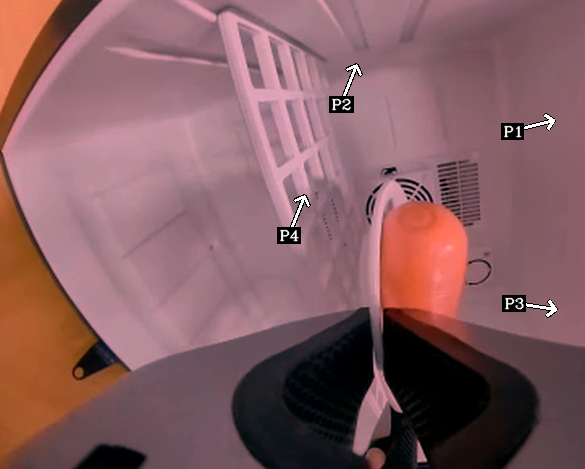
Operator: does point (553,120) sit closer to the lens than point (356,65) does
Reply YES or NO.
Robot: YES.
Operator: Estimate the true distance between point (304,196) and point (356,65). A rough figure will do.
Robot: 167 millimeters.
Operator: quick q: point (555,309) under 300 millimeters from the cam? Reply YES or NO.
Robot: YES.
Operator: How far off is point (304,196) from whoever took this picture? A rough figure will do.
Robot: 136 millimeters.
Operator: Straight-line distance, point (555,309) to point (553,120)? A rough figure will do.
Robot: 187 millimeters.
